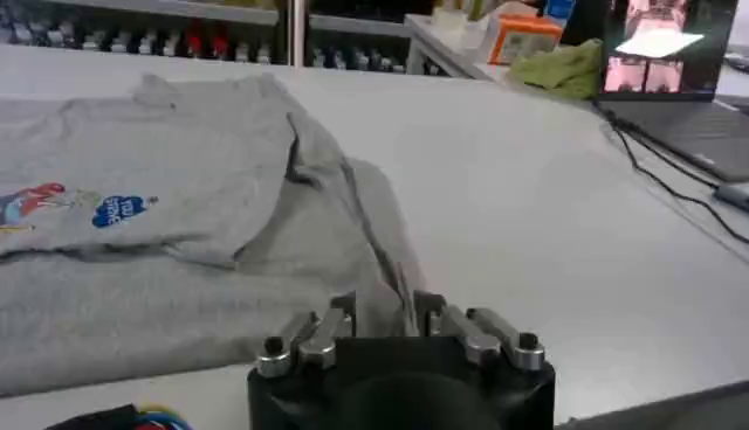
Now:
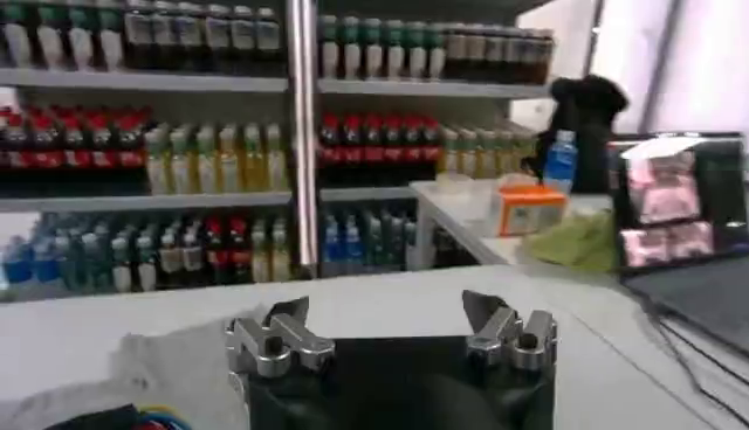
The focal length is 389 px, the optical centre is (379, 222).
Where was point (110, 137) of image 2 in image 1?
out of view
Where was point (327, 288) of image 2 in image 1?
[330, 74]
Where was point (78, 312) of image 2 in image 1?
[91, 59]
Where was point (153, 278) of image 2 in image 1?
hidden
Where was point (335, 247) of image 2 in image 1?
hidden
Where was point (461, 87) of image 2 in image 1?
out of view
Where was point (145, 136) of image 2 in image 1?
out of view
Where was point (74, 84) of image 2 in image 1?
out of view
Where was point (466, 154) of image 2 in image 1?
out of view
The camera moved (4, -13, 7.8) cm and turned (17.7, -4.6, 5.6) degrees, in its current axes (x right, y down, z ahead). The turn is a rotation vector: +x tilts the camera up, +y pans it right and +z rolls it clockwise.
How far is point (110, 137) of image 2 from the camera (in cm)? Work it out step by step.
Match in image 1: out of view, so can't triangulate
Estimated depth ≈ 115.8 cm
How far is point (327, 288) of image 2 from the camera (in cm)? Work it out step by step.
Match in image 1: (330, 74)
Lens distortion: small
Corrected for the turn = (330, 74) rotated by (-17.7, 4.6, -5.6) degrees = (356, 205)
Parallax in y = 205 - 288 = -83 px
Pixels from centre = 205 - 222 = -17 px
Depth = (focal length * move down - pixels from centre * move ahead) / parallax = (389 * (-13) - (-17) * 7.8) / (-83) = (-5057 - (-132.6)) / (-83) = -4924.4 / (-83) = 59.3 cm
